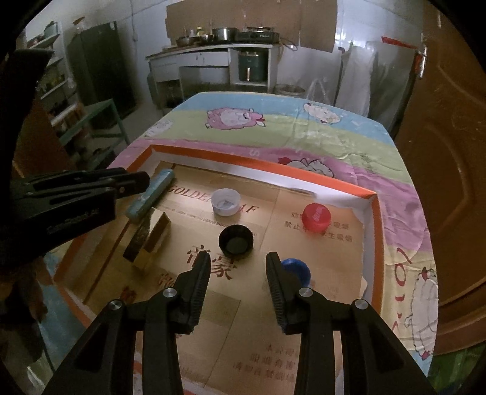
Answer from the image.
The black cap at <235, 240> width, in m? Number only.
0.030
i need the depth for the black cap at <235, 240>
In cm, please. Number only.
16.3
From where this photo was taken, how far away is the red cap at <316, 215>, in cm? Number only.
17.5
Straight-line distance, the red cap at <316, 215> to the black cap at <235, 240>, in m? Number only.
0.083
